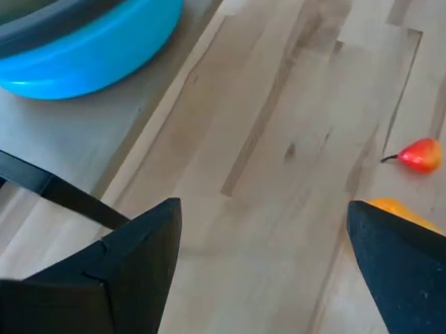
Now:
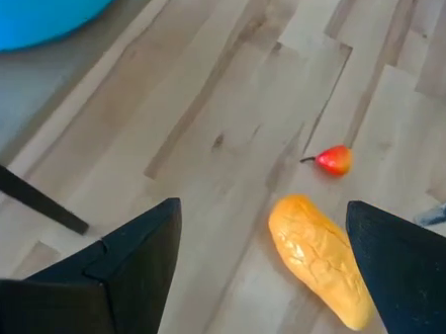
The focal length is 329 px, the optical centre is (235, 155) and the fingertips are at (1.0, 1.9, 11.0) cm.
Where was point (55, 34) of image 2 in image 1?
[130, 70]
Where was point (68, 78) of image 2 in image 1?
[143, 109]
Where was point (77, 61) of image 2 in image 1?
[150, 92]
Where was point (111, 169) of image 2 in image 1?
[190, 191]
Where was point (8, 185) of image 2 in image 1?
[102, 216]
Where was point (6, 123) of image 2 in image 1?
[95, 157]
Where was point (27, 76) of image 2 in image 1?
[109, 113]
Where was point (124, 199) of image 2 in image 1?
[205, 222]
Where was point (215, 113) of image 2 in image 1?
[284, 123]
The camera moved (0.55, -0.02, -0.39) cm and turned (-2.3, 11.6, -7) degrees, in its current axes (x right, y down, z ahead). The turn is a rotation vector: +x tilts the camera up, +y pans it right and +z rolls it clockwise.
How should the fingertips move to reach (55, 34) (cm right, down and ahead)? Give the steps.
Same point in image 1: (130, 70)
Lens distortion: small
Without the rotation = (130, 70) rotated by (2.3, -11.6, 7) degrees = (62, 30)
Parallax in x = 62 - 55 = 7 px, too small to triangulate
Estimated depth ~ 17.6 cm
Right of the camera ~ -9.8 cm
Down from the camera ~ -6.5 cm
Offset = (right, down, depth) - fingertips = (-9.8, -6.5, 17.6) - (1.0, 1.9, 11.0) = (-10.8, -8.4, 6.6) cm
Would the fingertips close on that exact spot? no
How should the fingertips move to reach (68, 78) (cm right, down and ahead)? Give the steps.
Same point in image 1: (143, 109)
Lens distortion: small
Without the rotation = (143, 109) rotated by (2.3, -11.6, 7) degrees = (73, 75)
Parallax in x = 73 - 68 = 5 px, too small to triangulate
Estimated depth ~ 18.5 cm
Right of the camera = (x - centre x) * depth / focal length = (68 - 235) * 18.5 / 329 = -9.4 cm
Down from the camera = (y - centre y) * depth / focal length = (78 - 155) * 18.5 / 329 = -4.3 cm
Offset = (right, down, depth) - fingertips = (-9.4, -4.3, 18.5) - (1.0, 1.9, 11.0) = (-10.4, -6.2, 7.5) cm
Would the fingertips close on that exact spot? no
